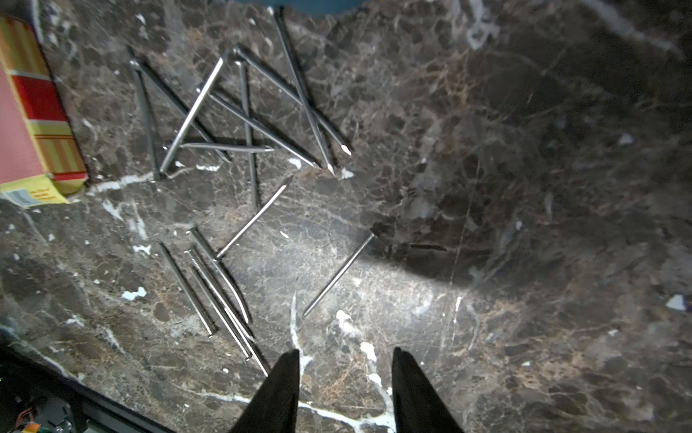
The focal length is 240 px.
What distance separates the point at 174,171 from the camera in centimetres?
15.5

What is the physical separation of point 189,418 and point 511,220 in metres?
0.30

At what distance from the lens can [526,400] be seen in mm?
129

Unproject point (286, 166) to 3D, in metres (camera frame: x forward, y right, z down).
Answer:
(0.133, -0.031, -0.028)

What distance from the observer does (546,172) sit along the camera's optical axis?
0.333 feet

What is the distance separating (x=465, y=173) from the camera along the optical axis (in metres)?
0.11

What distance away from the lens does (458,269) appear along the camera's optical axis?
12.1 cm

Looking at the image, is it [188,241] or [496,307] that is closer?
[496,307]

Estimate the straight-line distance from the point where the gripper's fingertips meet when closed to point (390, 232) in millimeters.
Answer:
60

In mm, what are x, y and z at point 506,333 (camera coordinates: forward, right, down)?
(123, 83, 52)

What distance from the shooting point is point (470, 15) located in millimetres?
95

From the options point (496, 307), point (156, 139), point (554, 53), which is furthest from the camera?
point (156, 139)

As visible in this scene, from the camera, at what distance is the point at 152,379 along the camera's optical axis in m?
0.22

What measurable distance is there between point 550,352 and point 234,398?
21.9cm

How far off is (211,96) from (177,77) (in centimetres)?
3.1

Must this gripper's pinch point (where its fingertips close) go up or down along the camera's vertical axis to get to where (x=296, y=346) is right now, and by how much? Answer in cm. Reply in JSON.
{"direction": "down", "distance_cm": 2.8}

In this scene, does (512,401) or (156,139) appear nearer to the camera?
(512,401)

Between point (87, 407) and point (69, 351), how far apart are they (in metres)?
0.07

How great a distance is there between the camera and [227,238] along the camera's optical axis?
15.7 cm

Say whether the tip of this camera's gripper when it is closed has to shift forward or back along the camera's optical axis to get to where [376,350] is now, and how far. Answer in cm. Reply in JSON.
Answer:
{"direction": "forward", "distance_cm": 5.2}

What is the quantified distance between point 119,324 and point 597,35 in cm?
35.0

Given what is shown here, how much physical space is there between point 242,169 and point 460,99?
0.12 metres

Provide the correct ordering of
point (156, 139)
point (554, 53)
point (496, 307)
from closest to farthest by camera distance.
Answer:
point (554, 53), point (496, 307), point (156, 139)

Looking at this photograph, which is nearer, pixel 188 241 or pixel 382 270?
pixel 382 270

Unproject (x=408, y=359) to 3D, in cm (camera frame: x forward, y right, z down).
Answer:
(8.5, 2.3, 4.5)

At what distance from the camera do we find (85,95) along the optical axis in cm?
15.9

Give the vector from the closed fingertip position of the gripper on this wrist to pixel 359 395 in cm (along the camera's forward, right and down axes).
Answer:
(6.4, 1.0, 5.5)
